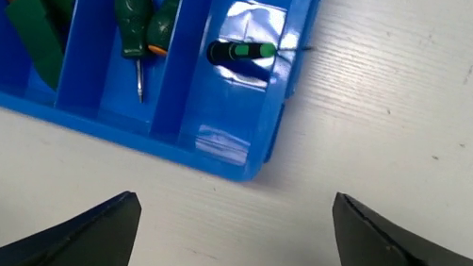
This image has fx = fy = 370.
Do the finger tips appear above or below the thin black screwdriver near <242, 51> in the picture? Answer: Below.
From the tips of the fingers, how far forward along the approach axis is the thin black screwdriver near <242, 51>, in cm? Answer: 13.3 centimetres.
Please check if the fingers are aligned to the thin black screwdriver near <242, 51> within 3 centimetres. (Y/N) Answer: Y.
